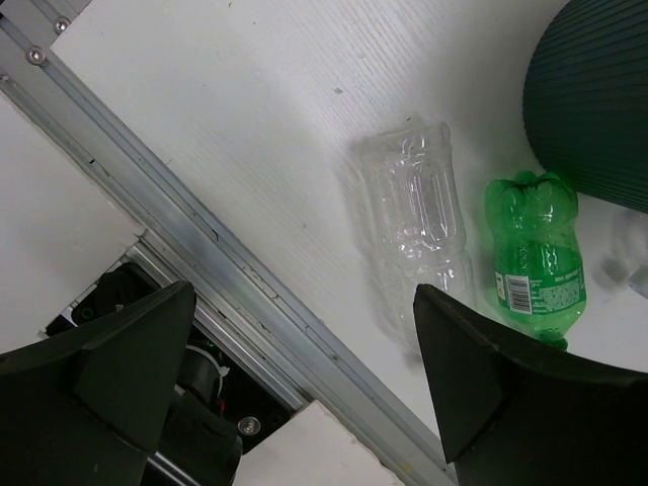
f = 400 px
### Judging by depth only, is pixel <337, 26> nearer to the viewer than pixel <63, 349>?
no

### I'm checking: pixel <117, 168> further than 20 centimeters from the camera?
yes

### If I drew a straight line from pixel <225, 51> to pixel <541, 161>, how long would it be, in centimetres? Number only.
25.2

### what is distance between pixel <337, 26> and pixel <476, 299>
Answer in centimetres. Number only.
24.6

### How far is pixel <27, 331> from where the picture was taken, in centimetres? Number only.
31.4

### Would you say pixel <476, 299> is behind pixel <225, 51>, depth-wise, from the camera's view?
yes

### Tell me how far into the scene pixel <541, 161> sits, measured from the camera. Answer in centimetres. Number only.
30.9

